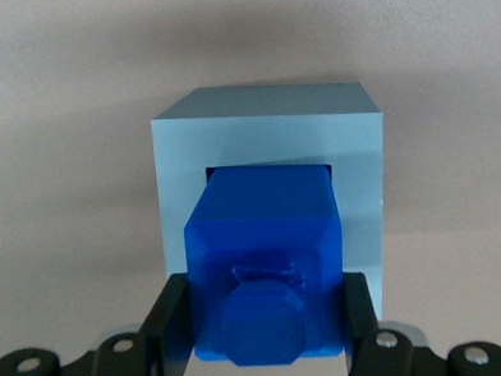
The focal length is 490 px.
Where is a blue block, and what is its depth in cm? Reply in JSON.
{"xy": [263, 229], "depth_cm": 14.0}
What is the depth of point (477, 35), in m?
0.262
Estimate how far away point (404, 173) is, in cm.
27.9
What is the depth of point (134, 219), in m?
0.287
